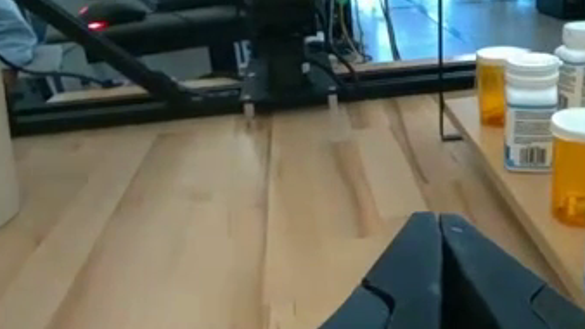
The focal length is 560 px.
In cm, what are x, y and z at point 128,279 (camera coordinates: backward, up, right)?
(-43.7, -8.3, -11.6)

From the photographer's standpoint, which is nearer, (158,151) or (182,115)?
(158,151)

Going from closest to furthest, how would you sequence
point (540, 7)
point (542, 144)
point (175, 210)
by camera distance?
point (542, 144) < point (175, 210) < point (540, 7)

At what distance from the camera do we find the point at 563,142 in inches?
12.53

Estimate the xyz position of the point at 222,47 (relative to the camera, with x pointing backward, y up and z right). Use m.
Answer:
(-1.103, 0.224, -0.129)

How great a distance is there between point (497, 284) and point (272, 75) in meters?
0.69

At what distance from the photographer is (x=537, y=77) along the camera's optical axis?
0.39m

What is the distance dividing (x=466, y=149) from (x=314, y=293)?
259 millimetres

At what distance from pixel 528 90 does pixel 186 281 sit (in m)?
0.28

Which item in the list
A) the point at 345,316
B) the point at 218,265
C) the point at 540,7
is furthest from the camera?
the point at 540,7

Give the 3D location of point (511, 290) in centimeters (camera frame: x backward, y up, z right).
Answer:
(-7.0, -1.6, 2.9)

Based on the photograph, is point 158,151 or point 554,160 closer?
point 554,160

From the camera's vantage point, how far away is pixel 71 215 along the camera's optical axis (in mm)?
543

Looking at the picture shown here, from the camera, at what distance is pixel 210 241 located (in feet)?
1.54

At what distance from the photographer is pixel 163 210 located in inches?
20.85

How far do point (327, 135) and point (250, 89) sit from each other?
6.18 inches

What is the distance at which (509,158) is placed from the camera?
1.358 feet

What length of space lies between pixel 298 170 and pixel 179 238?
142mm

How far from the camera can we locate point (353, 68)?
2.638ft

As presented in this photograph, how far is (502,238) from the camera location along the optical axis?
0.41m

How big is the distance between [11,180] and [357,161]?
1.029 ft

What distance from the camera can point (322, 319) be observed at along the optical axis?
0.36m

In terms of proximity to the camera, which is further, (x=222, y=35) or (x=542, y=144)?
(x=222, y=35)
